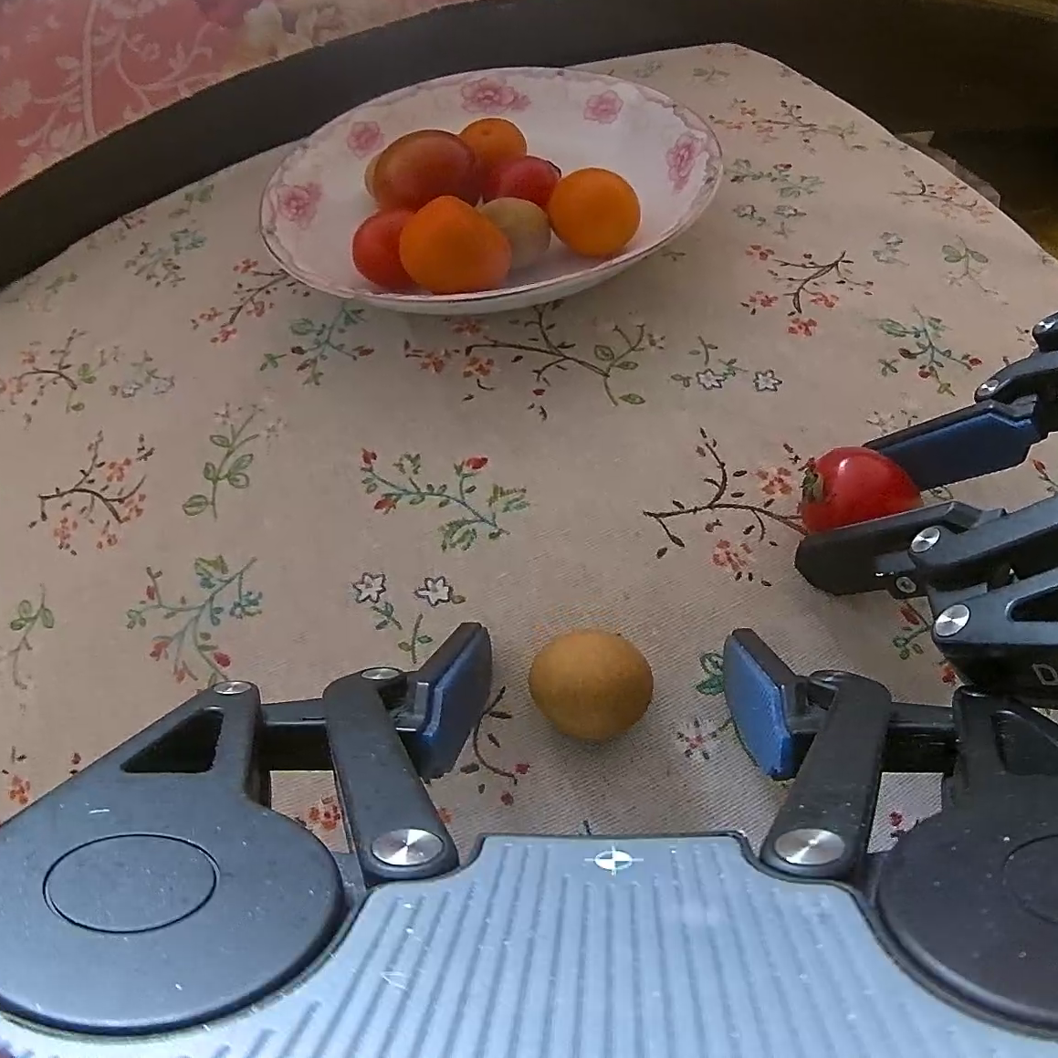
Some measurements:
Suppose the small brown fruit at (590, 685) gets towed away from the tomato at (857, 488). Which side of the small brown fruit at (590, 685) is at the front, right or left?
left
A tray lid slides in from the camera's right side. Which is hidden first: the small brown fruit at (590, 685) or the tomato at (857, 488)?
the tomato
